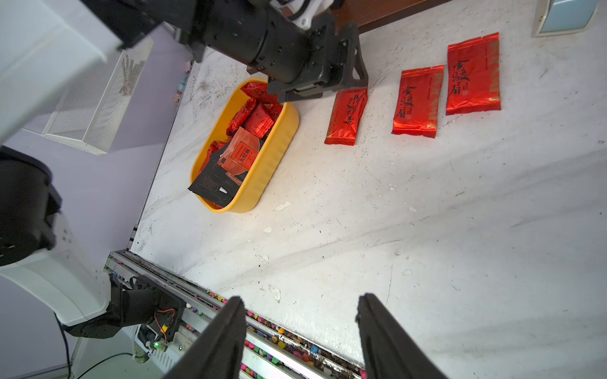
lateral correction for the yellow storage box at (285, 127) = Left: 27mm.
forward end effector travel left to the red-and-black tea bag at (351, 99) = 312mm.
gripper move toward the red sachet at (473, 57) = Right: 225mm, then up: 103mm, then forward: 258mm.
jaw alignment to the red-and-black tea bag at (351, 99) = Right: 82mm, then up: 49mm.
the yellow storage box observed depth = 370mm.
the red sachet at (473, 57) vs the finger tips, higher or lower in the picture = Higher.
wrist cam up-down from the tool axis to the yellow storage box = Up: 7mm.
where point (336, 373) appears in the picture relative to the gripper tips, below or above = Below.
